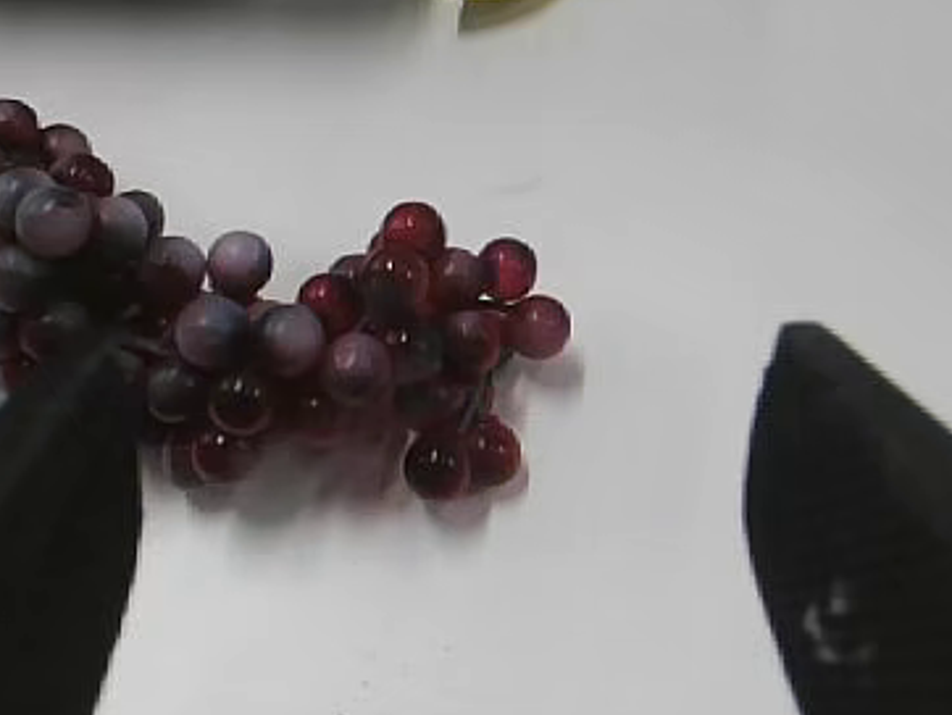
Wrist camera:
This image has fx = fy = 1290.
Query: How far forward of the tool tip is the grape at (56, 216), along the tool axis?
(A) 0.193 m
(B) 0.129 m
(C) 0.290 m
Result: (A) 0.193 m
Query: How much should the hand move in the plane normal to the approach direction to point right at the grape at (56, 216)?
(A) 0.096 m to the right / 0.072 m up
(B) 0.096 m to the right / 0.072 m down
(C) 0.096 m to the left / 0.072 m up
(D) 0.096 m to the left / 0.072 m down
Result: (D) 0.096 m to the left / 0.072 m down
